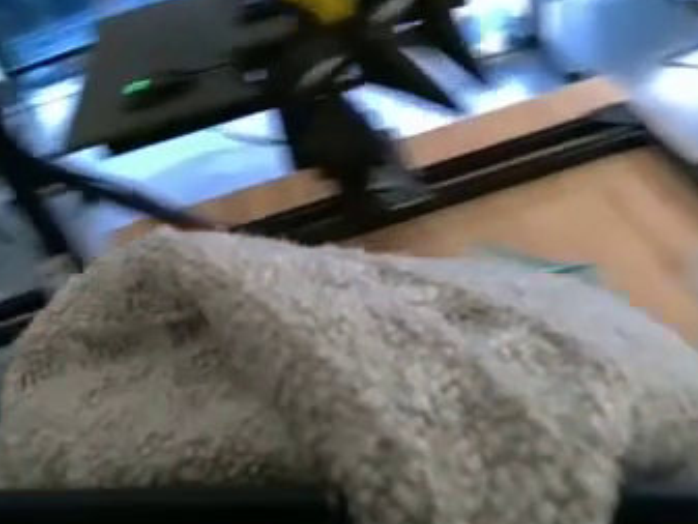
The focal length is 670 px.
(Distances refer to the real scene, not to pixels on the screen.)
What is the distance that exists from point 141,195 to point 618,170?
1.911 ft

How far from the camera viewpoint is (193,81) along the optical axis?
3.832ft

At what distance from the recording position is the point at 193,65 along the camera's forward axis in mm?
1211

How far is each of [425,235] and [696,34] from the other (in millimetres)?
2462

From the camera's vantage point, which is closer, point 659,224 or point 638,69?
point 659,224

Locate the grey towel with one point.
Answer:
(361, 386)

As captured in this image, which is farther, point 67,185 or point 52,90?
point 52,90

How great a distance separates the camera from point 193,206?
99.9cm

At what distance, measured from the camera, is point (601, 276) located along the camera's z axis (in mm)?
726

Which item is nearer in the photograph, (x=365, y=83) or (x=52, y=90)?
(x=365, y=83)

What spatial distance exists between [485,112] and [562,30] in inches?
90.40

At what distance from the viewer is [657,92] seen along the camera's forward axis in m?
2.50

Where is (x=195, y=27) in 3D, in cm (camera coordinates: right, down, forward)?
(-31.5, -47.9, 134.1)

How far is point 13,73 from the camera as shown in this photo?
10.768 feet

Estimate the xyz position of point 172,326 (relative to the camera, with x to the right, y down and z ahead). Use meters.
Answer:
(-0.024, 0.009, 0.089)

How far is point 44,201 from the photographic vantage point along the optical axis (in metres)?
0.74

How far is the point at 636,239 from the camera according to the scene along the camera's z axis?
2.470 ft
